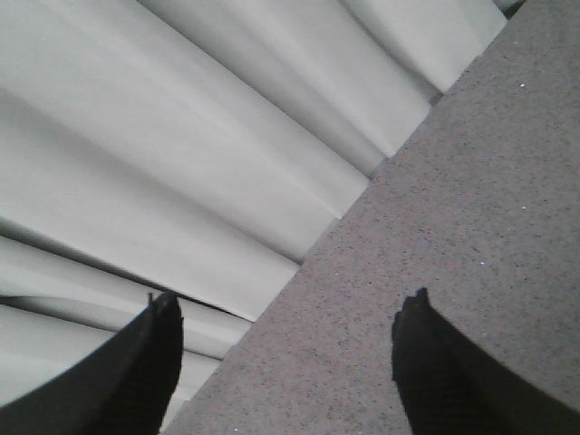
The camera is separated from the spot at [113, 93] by 45 cm.
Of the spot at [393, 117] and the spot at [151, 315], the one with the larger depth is the spot at [393, 117].
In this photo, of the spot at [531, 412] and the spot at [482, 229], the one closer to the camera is the spot at [531, 412].
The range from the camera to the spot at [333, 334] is 54 cm.
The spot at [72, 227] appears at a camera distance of 45 cm.
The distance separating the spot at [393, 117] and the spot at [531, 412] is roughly 55 cm.
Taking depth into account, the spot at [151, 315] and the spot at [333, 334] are 48 cm apart.
